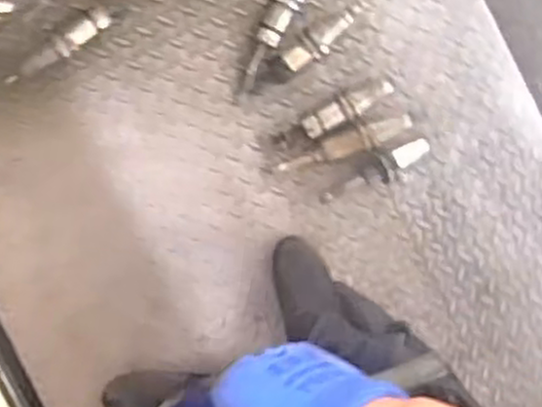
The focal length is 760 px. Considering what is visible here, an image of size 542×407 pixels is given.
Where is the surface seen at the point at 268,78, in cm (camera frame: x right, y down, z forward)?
(-0.6, -20.6, 123.9)

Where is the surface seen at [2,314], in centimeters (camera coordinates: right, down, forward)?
(-42.1, 17.2, 119.5)

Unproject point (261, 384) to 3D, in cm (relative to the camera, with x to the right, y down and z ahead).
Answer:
(-0.6, 9.5, 41.9)

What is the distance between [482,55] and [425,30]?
0.10m

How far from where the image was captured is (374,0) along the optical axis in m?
1.27

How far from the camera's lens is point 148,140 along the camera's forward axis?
1238 millimetres

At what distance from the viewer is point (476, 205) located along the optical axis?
52.20 inches

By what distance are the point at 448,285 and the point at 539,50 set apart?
2.073 ft

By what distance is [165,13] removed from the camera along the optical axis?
1.23 meters

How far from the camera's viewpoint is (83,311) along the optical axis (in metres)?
1.23

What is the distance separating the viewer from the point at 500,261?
134.1 cm

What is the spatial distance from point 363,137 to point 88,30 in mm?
474

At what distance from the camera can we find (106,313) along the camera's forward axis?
4.069 feet

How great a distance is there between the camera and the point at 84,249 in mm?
1231

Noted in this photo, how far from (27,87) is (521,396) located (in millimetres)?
962

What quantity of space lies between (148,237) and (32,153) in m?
0.23

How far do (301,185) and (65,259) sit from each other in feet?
1.32

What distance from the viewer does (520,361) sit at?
1.35 metres
